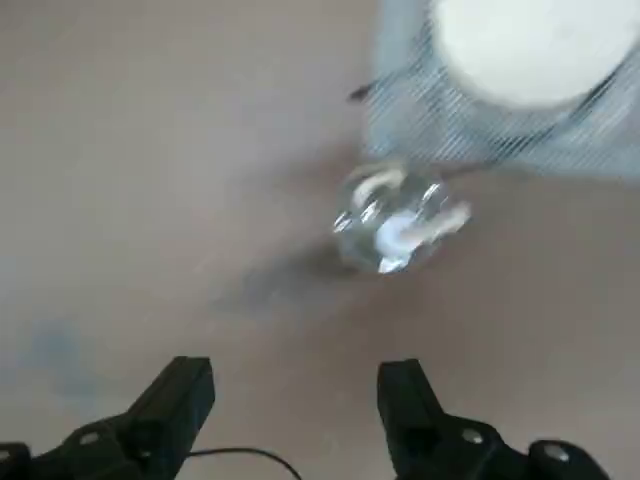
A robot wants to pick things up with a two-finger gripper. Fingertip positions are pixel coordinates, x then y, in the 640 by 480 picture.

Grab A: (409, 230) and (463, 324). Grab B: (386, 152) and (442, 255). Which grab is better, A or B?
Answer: B

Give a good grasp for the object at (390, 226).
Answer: [[366, 164], [425, 272]]

